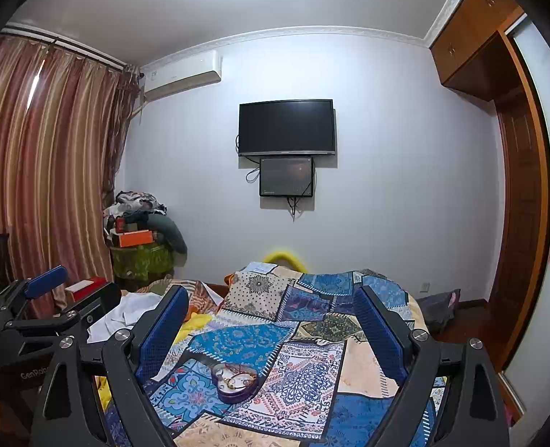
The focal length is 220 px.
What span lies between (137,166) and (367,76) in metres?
2.34

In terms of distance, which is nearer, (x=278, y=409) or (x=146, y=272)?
(x=278, y=409)

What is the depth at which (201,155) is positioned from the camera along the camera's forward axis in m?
1.80

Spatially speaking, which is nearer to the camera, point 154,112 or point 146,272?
point 146,272

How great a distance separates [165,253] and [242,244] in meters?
0.70

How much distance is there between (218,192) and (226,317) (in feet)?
4.04

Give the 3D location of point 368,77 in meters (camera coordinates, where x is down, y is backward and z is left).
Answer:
(-1.218, -1.449, -0.787)

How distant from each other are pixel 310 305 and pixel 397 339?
0.84m

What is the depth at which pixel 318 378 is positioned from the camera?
360 mm

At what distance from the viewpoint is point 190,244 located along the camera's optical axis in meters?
1.91

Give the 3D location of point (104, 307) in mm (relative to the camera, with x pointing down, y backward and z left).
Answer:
(56, -110, 115)

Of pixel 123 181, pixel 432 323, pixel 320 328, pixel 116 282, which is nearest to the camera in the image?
pixel 320 328

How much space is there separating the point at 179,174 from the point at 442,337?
8.548 feet

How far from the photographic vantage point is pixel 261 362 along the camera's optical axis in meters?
0.46

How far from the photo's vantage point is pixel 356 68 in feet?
4.78

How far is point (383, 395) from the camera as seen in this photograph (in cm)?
29.6

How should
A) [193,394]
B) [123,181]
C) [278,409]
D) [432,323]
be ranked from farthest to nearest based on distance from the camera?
[123,181], [432,323], [193,394], [278,409]

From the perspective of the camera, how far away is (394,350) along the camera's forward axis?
2.82 inches

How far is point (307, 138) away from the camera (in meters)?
1.55

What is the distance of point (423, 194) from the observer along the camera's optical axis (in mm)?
1480

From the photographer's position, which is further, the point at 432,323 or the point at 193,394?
the point at 432,323

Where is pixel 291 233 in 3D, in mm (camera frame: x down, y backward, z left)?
(81, -1734, -125)

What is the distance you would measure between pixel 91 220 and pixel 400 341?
213.1 centimetres
